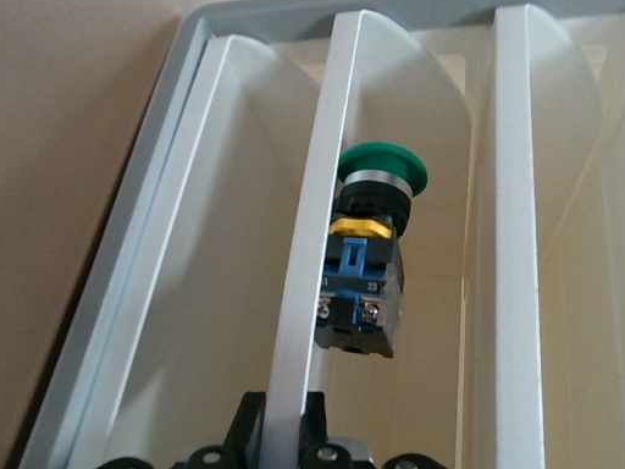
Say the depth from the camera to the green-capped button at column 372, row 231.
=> 0.159 m.
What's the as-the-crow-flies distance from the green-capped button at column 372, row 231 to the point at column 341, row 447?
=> 0.069 m.
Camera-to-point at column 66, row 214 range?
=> 0.168 m.
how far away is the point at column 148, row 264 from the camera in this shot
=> 0.173 m.
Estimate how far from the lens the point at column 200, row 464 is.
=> 0.113 m.
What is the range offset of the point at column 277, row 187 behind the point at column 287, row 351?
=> 0.155 m.
